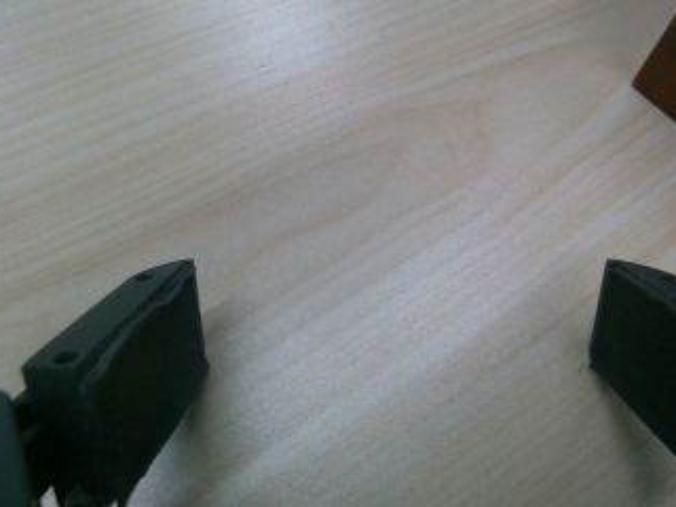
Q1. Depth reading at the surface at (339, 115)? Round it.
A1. I'd say 5 inches.

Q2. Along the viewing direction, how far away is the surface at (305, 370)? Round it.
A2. 4 inches, roughly.

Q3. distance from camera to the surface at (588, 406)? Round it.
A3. 4 inches or so.

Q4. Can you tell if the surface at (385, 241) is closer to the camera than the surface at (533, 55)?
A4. yes

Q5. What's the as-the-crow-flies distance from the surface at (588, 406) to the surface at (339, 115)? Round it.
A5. Estimated: 4 inches.

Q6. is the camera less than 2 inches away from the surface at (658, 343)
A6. no

